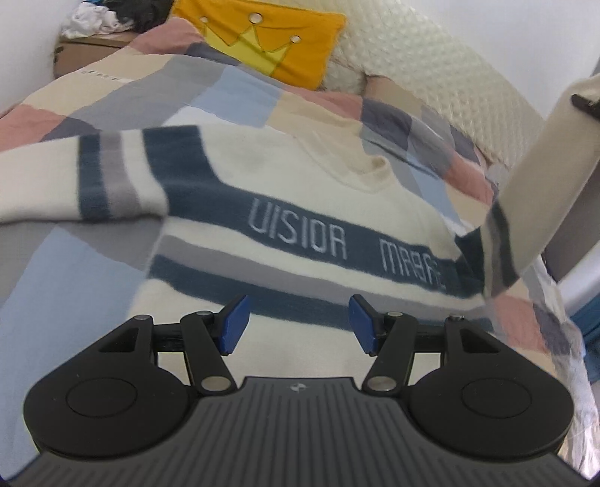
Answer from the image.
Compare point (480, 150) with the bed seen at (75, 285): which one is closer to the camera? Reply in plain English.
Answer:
the bed seen at (75, 285)
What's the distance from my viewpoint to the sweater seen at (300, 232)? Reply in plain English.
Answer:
I'd estimate 35.2 centimetres.
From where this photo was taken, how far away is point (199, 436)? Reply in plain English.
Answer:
Point (199, 436) sits about 4.3 centimetres away.
